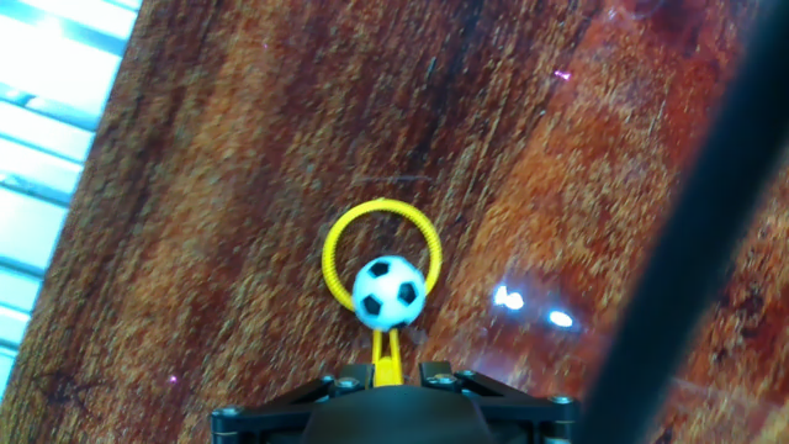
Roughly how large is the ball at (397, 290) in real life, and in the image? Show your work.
True size ≈ 3.5 cm
Edge pixels: (352, 301), (424, 284)
Apparent size = √((424 - 352)² + (301 - 284)²) = 74 px
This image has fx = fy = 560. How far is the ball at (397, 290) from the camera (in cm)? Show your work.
Depth = focal length · true size / apparent size = 560 · 3.5 / 74 = 26.5 cm
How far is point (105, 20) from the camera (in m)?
0.272
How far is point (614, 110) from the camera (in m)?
0.290
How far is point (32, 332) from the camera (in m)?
0.278
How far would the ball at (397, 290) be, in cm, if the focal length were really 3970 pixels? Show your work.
Depth = focal length · true size / apparent size = 3970 · 3.5 / 74 = 187.8 cm
